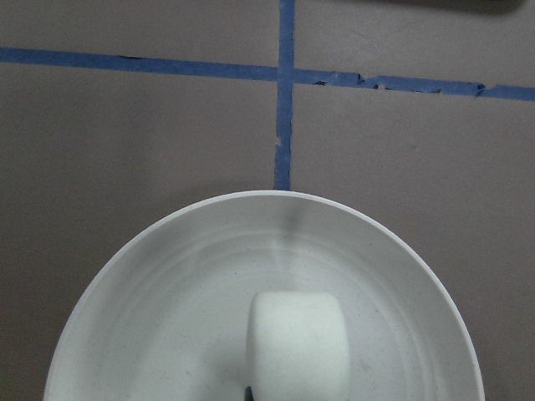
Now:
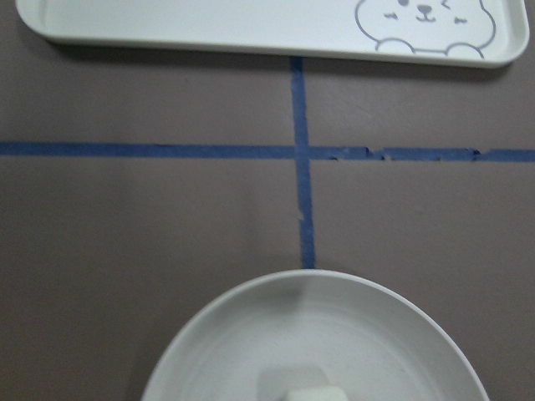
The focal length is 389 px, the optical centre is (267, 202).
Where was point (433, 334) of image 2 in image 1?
[415, 272]
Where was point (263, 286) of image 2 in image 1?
[224, 205]
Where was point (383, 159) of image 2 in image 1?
[376, 87]
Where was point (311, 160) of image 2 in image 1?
[295, 84]
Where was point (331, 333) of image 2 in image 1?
[300, 268]
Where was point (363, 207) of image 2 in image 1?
[348, 137]
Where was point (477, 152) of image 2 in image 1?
[482, 87]
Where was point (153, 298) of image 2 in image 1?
[104, 217]
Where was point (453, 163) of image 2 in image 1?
[455, 97]
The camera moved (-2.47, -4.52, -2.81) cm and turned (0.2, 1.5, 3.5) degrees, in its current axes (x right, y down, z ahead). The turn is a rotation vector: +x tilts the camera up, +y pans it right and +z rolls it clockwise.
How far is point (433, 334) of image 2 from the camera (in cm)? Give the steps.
In image 1: (415, 272)
Lens distortion: small
With the camera's turn undone = (415, 272) rotated by (-0.2, -1.5, -3.5) degrees = (408, 264)
Shift in y = 264 − 334 = -70 px
Pixels from centre = 264 − 202 = 62 px
Depth = (focal length × move down − pixels from centre × move ahead) ÷ shift = (389 × (-4.52) − 62 × (-2.81)) ÷ (-70) = (-1758.28 − (-174.22)) ÷ (-70) = -1584.06 ÷ (-70) = 22.6 cm
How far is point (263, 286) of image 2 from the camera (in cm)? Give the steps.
In image 1: (224, 205)
Lens distortion: small
With the camera's turn undone = (224, 205) rotated by (-0.2, -1.5, -3.5) degrees = (214, 209)
Shift in y = 209 − 286 = -77 px
Pixels from centre = 209 − 202 = 7 px
Depth = (focal length × move down − pixels from centre × move ahead) ÷ shift = (389 × (-4.52) − 7 × (-2.81)) ÷ (-77) = (-1758.28 − (-19.67)) ÷ (-77) = -1738.61 ÷ (-77) = 22.6 cm
